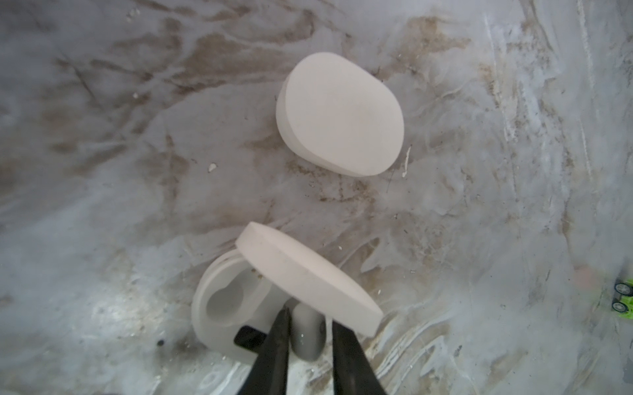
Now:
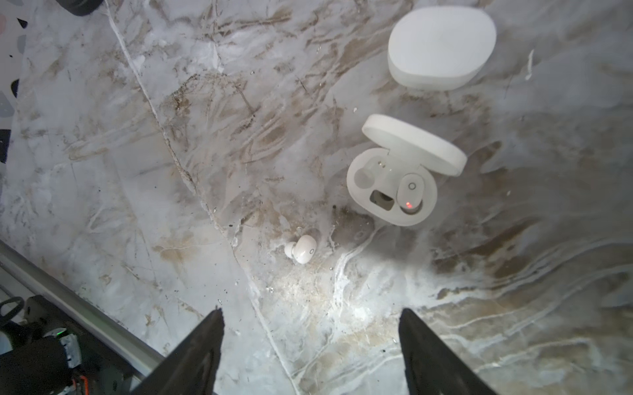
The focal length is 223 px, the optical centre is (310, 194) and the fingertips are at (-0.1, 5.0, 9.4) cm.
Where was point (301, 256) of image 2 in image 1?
out of view
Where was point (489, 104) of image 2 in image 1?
[374, 196]
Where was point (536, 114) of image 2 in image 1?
[405, 213]
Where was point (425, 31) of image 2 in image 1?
[334, 97]
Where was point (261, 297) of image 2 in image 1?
out of view
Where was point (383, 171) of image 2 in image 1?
[258, 289]
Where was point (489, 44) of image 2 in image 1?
[397, 144]
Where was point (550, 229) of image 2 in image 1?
[402, 322]
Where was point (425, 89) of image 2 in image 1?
[320, 166]
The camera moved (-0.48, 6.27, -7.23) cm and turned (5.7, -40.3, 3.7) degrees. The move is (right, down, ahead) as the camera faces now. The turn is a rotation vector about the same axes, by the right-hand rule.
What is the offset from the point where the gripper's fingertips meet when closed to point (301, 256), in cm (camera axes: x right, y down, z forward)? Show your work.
Same point in image 1: out of view, so can't triangulate
Depth by eye: about 17.2 cm
Right of the camera: about -0.7 cm
Down from the camera: about 4.5 cm
From the fingertips = (right, down, depth) - fingertips = (-0.7, 4.5, 17.2) - (-0.1, 5.0, 9.4) = (-0.6, -0.5, 7.8) cm
Would the fingertips close on that exact spot? no
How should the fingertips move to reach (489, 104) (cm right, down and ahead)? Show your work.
Same point in image 1: (374, 196)
Lens distortion: small
With the camera's turn undone = (374, 196) rotated by (-5.7, 40.3, -3.7) degrees = (647, 214)
Shift in x = 647 - 489 = 158 px
Pixels from centre = 647 - 310 = 337 px
Depth = (focal length * move right - pixels from centre * move ahead) / shift = (223 * (-0.48) - 337 * (-7.23)) / 158 = (-107.04 - (-2436.51)) / 158 = 2329.47 / 158 = 14.7 cm
Right of the camera: about 11.8 cm
Down from the camera: about -5.6 cm
From the fingertips = (right, down, depth) - fingertips = (11.8, -5.6, 14.7) - (-0.1, 5.0, 9.4) = (11.9, -10.6, 5.3) cm
Would the fingertips close on that exact spot? no
